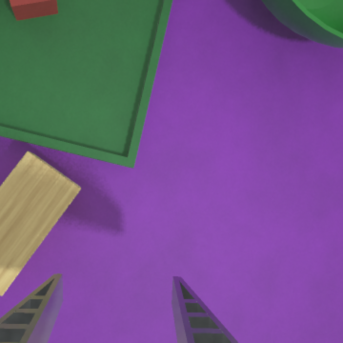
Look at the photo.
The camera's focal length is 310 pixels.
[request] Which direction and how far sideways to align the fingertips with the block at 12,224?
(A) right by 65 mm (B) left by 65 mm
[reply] B
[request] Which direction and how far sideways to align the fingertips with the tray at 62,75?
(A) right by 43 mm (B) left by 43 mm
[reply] B
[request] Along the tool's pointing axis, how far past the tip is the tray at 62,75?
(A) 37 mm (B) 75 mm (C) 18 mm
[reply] B
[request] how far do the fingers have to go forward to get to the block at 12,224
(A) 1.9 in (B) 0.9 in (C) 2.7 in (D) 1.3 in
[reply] B
